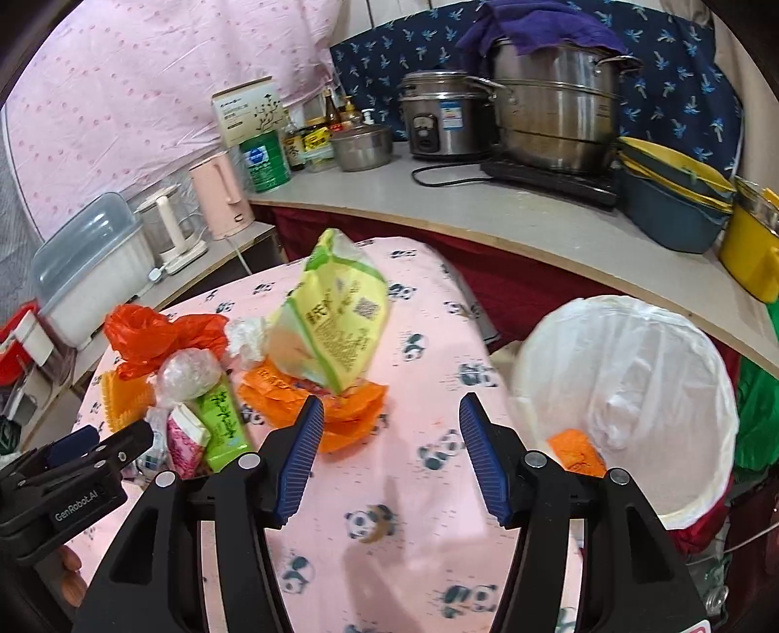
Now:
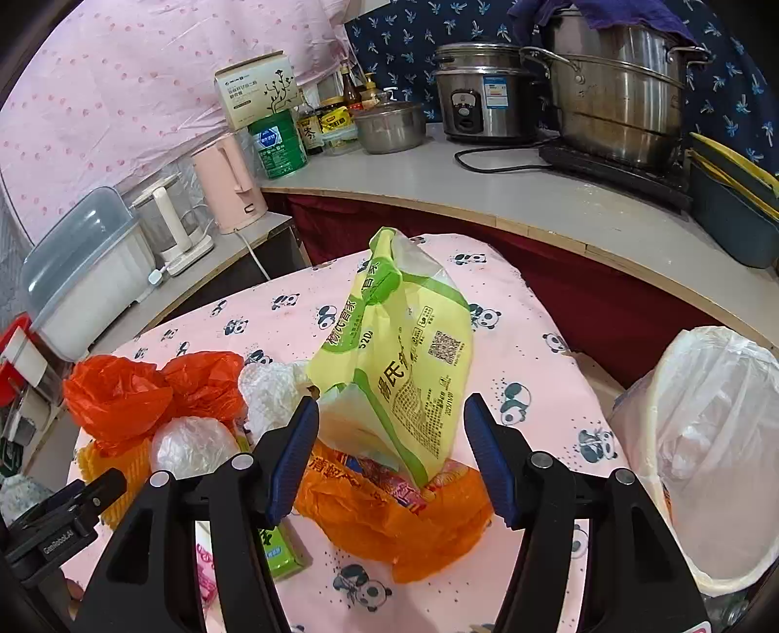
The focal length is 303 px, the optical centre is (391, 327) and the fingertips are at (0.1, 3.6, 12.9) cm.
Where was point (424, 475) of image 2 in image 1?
[339, 385]
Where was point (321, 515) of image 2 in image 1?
[269, 414]
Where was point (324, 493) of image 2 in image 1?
[273, 398]
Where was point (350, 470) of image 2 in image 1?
[293, 384]
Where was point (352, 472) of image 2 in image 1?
[294, 386]
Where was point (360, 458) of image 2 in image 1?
[301, 379]
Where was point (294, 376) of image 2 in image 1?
[262, 323]
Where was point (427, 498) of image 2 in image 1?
[342, 403]
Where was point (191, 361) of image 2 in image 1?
[192, 318]
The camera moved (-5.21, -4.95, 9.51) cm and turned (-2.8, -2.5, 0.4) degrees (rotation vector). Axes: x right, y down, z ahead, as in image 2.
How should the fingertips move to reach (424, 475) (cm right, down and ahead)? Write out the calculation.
Match in image 1: (339, 385)
Lens distortion: too large to triangulate
Estimated depth ≈ 15.6 cm
Right of the camera ≈ 1.9 cm
Down from the camera ≈ 8.4 cm
From the fingertips = (right, down, depth) − fingertips = (1.9, 8.4, 15.6) − (0.1, 3.6, 12.9) = (1.8, 4.8, 2.7) cm
Would closing now pinch that exact spot? no
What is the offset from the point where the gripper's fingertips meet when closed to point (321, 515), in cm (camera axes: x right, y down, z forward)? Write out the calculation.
Match in image 1: (269, 414)
Lens distortion: too large to triangulate
Estimated depth ≈ 15.0 cm
Right of the camera ≈ -4.1 cm
Down from the camera ≈ 11.1 cm
From the fingertips = (right, down, depth) − fingertips = (-4.1, 11.1, 15.0) − (0.1, 3.6, 12.9) = (-4.2, 7.5, 2.1) cm
Would closing now pinch that exact spot? no
